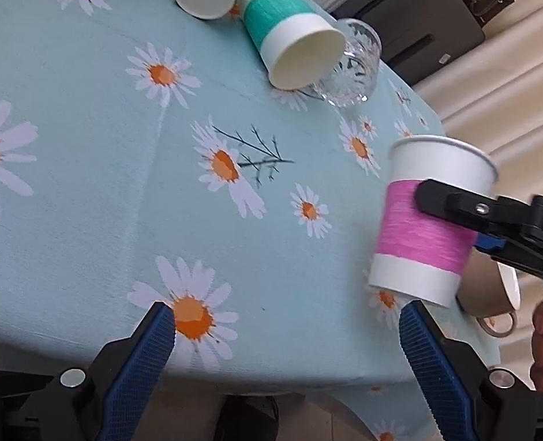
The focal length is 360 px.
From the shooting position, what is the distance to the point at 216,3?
0.807 ft

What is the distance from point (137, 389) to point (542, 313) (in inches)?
8.02

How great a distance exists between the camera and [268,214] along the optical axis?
0.231 m

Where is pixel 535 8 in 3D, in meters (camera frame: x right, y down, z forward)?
(1.009, -0.824, 0.907)

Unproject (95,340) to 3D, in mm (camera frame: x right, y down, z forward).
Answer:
(-75, 51, 133)

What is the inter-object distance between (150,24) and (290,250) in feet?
0.633

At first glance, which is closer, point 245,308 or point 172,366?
point 172,366

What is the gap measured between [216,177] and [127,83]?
8.2 cm

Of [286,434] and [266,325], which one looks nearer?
[266,325]

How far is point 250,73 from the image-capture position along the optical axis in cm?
27.9

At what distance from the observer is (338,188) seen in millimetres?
298

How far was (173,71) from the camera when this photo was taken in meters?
0.222

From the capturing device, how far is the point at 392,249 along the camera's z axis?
7.51 inches

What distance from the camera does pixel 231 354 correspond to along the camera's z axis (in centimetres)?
17.4

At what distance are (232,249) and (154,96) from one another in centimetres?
10.5

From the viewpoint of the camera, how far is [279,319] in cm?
20.4

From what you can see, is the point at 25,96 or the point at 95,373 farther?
the point at 25,96
